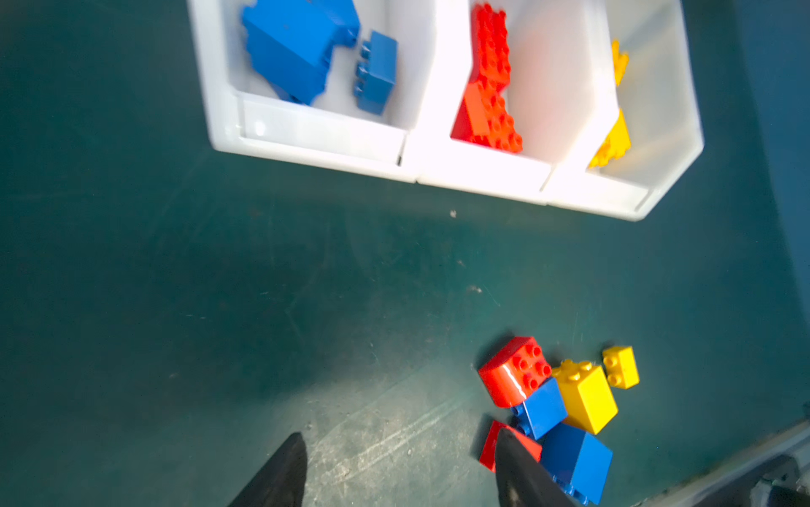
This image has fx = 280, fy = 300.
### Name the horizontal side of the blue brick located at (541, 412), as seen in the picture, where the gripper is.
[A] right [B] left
[B] left

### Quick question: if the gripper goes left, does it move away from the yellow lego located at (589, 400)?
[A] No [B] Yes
[B] Yes

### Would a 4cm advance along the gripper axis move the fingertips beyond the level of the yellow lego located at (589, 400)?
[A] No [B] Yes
[A] No

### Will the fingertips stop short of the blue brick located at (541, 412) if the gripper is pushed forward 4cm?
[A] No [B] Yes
[B] Yes

